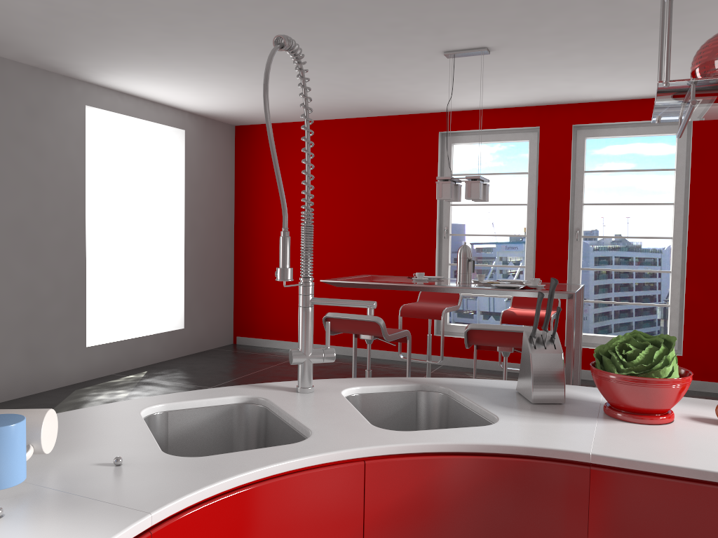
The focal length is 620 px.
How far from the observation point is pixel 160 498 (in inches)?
39.1

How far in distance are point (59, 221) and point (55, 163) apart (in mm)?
476

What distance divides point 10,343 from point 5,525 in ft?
14.6

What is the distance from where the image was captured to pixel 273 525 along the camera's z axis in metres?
1.16

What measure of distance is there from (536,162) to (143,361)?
433 centimetres

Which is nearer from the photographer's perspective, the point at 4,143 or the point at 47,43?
the point at 47,43

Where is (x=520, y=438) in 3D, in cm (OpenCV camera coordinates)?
(35, 36, 133)

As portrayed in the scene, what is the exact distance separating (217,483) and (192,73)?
4545 mm

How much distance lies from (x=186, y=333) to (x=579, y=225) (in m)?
4.18

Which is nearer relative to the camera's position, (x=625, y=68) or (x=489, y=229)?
(x=625, y=68)

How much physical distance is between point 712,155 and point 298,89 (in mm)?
3655

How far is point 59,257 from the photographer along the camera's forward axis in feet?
16.9

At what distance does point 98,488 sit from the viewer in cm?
103

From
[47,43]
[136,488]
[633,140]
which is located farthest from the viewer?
[633,140]

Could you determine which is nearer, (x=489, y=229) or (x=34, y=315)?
(x=34, y=315)

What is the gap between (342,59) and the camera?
453 centimetres

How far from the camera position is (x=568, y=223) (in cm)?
590

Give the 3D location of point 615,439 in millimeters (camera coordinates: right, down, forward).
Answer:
(550, 366, 1333)

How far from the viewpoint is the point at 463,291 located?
400 centimetres

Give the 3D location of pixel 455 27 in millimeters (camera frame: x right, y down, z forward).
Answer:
(591, -1481, 3813)

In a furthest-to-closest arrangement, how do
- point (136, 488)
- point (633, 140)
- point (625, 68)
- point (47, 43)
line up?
point (633, 140)
point (625, 68)
point (47, 43)
point (136, 488)

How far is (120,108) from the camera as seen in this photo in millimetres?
5712

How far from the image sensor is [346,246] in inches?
269
